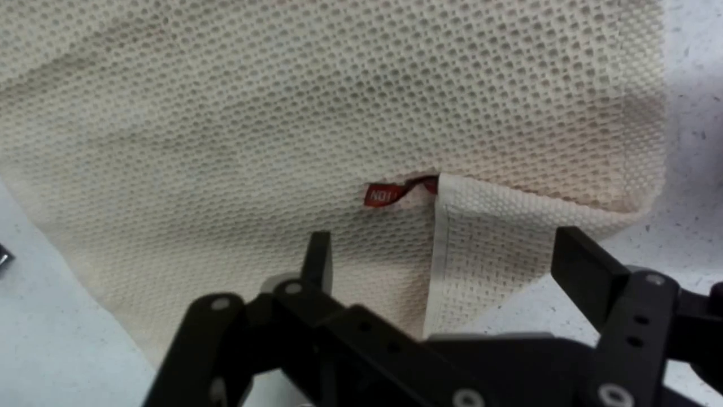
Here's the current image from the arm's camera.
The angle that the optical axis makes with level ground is 57 degrees.
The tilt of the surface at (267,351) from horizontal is 33 degrees.
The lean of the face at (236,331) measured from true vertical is 8 degrees.
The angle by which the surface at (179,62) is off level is 2 degrees.
